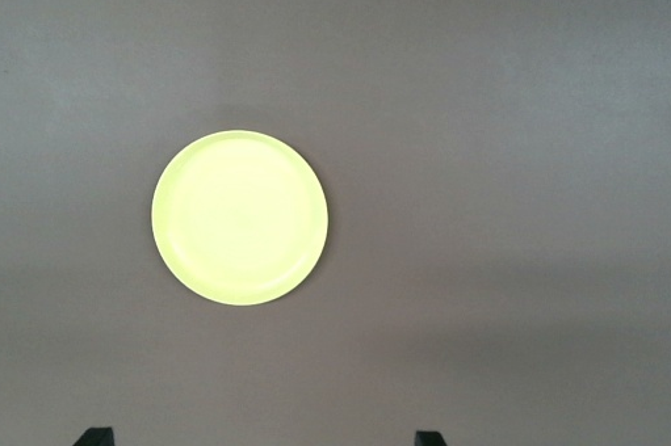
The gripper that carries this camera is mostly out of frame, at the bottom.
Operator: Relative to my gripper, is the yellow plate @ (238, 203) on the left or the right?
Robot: left
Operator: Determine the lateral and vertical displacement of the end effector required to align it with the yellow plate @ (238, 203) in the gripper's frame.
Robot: left: 5.5 centimetres, up: 7.4 centimetres
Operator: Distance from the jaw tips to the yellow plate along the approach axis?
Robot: around 39.0 centimetres
